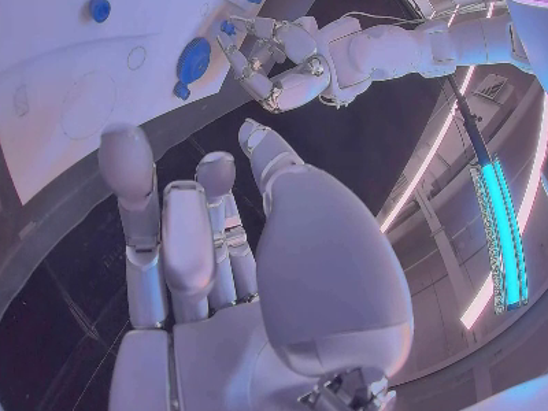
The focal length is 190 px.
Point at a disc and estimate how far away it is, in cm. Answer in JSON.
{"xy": [193, 65], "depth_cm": 23.3}
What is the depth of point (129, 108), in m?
0.188
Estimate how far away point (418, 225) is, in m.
2.169
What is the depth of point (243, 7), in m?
0.248
